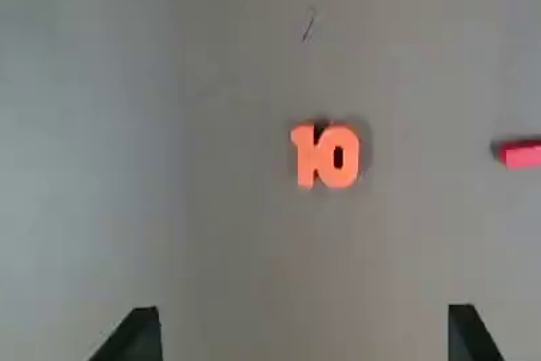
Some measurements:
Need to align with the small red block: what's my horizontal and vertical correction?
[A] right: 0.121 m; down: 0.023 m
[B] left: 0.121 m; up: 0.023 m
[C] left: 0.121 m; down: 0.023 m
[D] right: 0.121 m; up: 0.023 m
[D]
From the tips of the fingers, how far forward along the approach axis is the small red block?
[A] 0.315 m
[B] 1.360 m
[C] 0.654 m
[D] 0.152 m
[D]
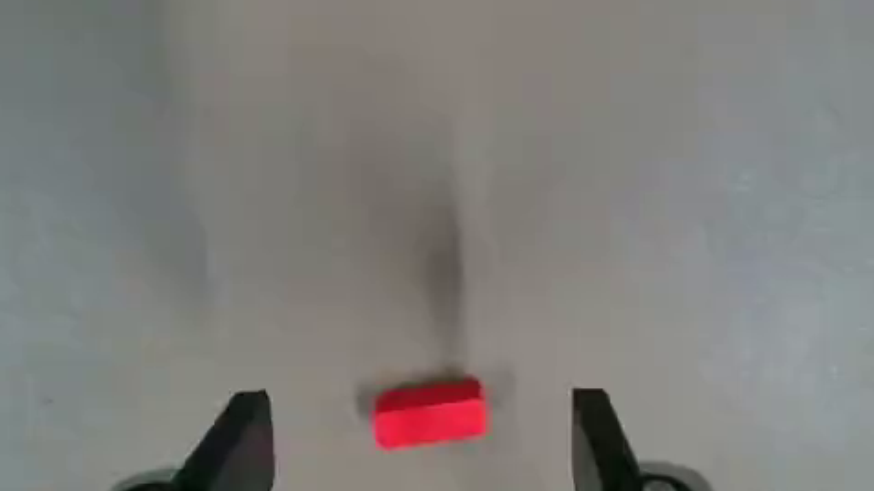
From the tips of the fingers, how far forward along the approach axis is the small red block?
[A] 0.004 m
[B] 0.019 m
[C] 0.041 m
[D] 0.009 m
[C]
